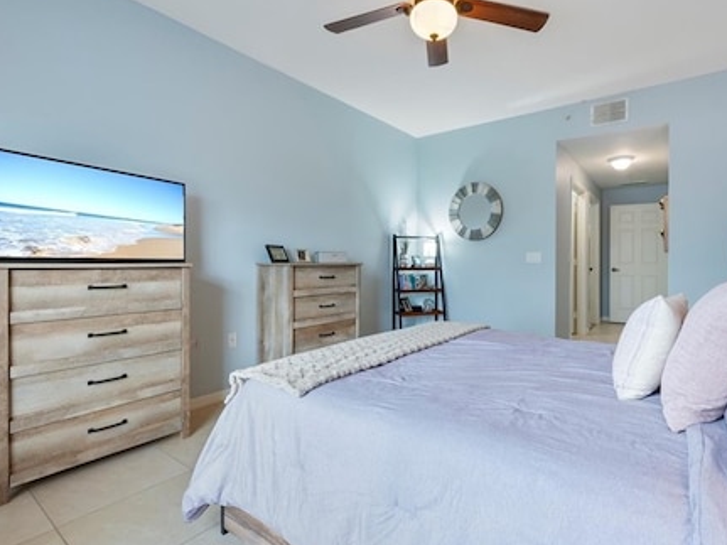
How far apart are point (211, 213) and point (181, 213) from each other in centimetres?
37

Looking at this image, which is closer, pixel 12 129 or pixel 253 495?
pixel 253 495

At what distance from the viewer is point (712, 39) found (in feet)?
7.63

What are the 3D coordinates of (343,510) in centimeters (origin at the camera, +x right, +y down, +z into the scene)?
(-4, 66, 111)

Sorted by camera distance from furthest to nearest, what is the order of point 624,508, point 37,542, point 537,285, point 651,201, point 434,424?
1. point 651,201
2. point 537,285
3. point 37,542
4. point 434,424
5. point 624,508

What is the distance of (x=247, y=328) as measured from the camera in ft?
10.6

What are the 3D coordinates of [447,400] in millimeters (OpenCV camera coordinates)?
(273, 396, 1178)

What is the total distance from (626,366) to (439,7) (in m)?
1.74

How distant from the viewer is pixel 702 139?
9.17 ft

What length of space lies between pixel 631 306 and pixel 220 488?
6.26m

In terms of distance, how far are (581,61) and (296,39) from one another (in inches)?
83.3

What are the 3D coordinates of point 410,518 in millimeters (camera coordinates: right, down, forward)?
(129, 615, 969)

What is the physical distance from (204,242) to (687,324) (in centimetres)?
286

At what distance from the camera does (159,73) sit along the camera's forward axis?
276cm

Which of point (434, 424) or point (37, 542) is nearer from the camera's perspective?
point (434, 424)

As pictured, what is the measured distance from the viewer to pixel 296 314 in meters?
3.03

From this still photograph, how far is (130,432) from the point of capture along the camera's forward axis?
2.28 meters

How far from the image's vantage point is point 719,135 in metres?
2.71

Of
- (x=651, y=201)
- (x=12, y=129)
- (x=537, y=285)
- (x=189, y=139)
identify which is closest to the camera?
(x=12, y=129)

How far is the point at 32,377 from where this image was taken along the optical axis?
6.52 ft

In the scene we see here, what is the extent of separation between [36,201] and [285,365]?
60.0 inches

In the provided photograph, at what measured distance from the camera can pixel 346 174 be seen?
3954 mm

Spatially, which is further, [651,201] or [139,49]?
[651,201]
